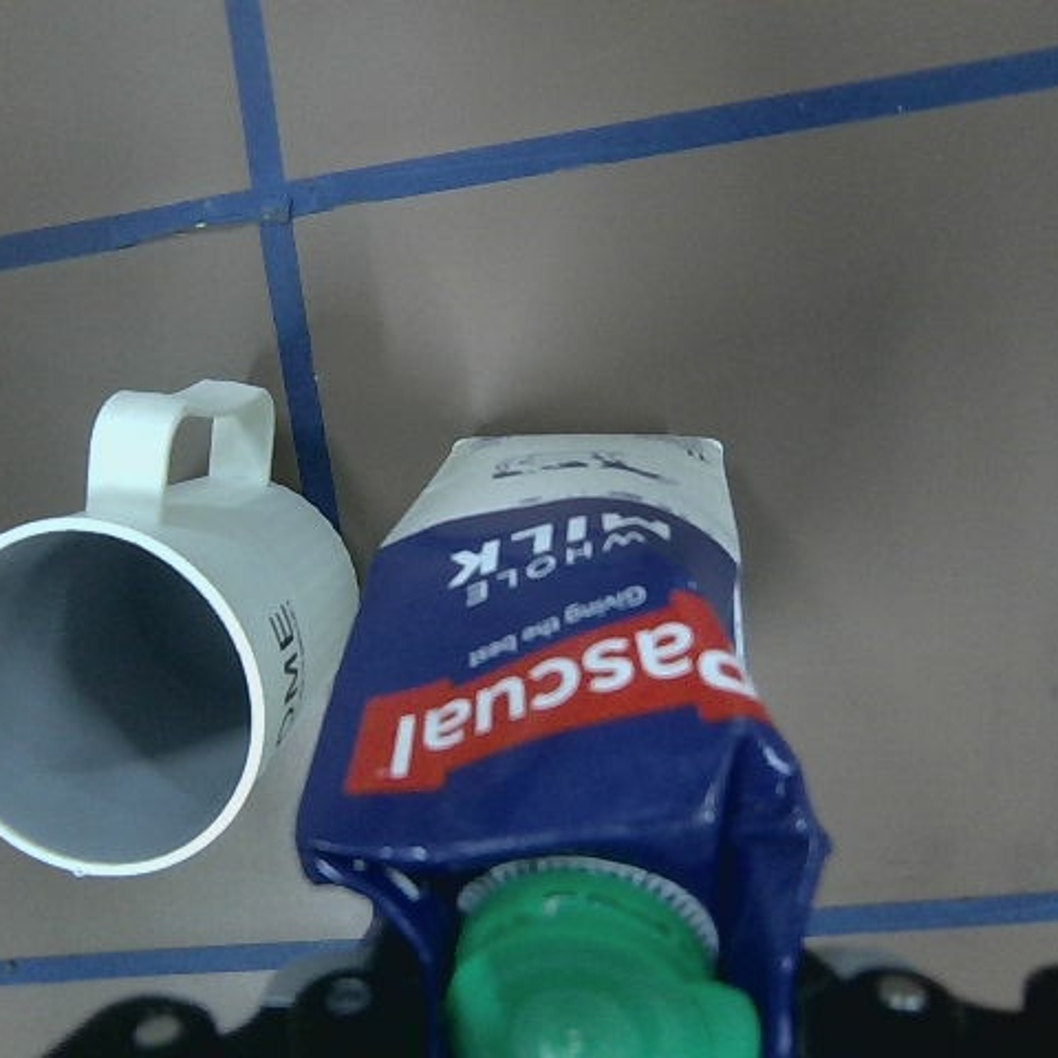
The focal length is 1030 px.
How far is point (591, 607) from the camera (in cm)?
14.6
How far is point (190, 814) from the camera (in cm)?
25.3
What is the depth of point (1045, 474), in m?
0.283
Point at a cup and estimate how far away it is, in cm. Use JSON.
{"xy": [126, 651], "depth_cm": 30.5}
